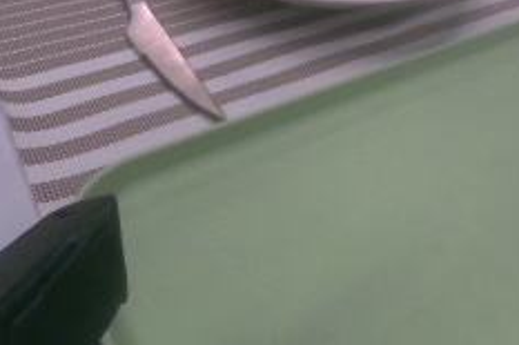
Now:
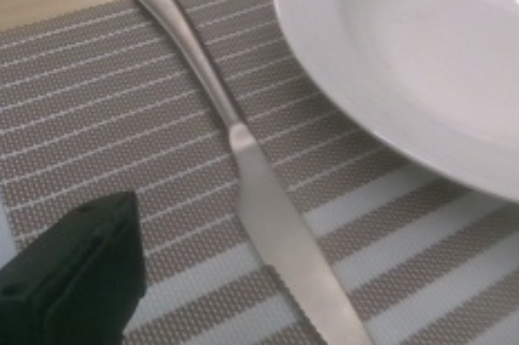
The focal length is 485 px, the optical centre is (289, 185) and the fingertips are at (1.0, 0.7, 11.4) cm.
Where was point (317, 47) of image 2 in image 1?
out of view
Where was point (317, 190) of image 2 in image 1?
[184, 27]
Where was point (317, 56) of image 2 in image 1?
out of view
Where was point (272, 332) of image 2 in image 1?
[143, 84]
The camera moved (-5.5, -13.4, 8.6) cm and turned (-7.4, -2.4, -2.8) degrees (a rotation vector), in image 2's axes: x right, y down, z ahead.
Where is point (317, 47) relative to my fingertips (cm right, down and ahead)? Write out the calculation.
In image 1: out of view, so can't triangulate
Depth by eye ≈ 18.4 cm
Right of the camera = (x − centre x) × depth / focal length = (317 − 289) × 18.4 / 485 = 1.1 cm
Down from the camera = (y − centre y) × depth / focal length = (47 − 185) × 18.4 / 485 = -5.2 cm
From the fingertips = (right, down, depth) − fingertips = (1.1, -5.2, 18.4) − (1.0, 0.7, 11.4) = (0.1, -5.9, 7.0) cm
Between the fingers? no
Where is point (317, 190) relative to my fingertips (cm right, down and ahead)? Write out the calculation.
In image 1: (184, 27)
Lens distortion: small
Without the rotation = (184, 27) rotated by (7.4, 2.4, 2.8) degrees = (210, -49)
Shift in y = -49 − 190 = -239 px
Pixels from centre = -49 − 185 = -234 px
Depth = (focal length × move down − pixels from centre × move ahead) / shift = (485 × (-13.4) − (-234) × 8.6) / (-239) = (-6499 − (-2012.4)) / (-239) = -4486.6 / (-239) = 18.8 cm
Right of the camera = (x − centre x) × depth / focal length = (317 − 289) × 18.8 / 485 = 1.1 cm
Down from the camera = (y − centre y) × depth / focal length = (190 − 185) × 18.8 / 485 = 0.2 cm
From the fingertips = (right, down, depth) − fingertips = (1.1, 0.2, 18.8) − (1.0, 0.7, 11.4) = (0.1, -0.5, 7.4) cm
Between the fingers? no
